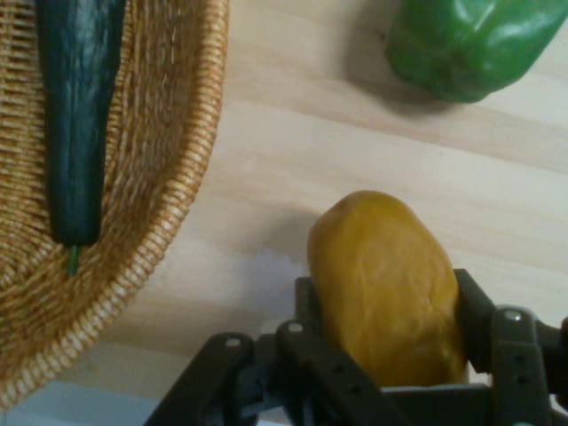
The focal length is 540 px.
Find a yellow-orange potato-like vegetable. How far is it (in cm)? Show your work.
Pixel: (385, 280)
Opposite edges: (319, 297), (457, 281)
Apparent size = sqrt((457 - 319)^2 + (297 - 281)^2) = 139 px
Physical size: about 4.1 cm
Depth = focal length * physical size / apparent size = 540 * 4.1 / 139 = 15.9 cm
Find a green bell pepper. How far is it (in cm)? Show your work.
Pixel: (467, 39)
Opposite edges: (386, 51), (542, 51)
Apparent size = 542 - 386 = 156 px
Physical size: about 6.5 cm
Depth = focal length * physical size / apparent size = 540 * 6.5 / 156 = 22.5 cm
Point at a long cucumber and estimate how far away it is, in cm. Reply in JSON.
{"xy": [78, 115], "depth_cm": 21.8}
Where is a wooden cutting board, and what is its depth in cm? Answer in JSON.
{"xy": [337, 169], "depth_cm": 25.3}
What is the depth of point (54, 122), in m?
0.219
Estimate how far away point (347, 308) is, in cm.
15.5
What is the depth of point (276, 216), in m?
0.247
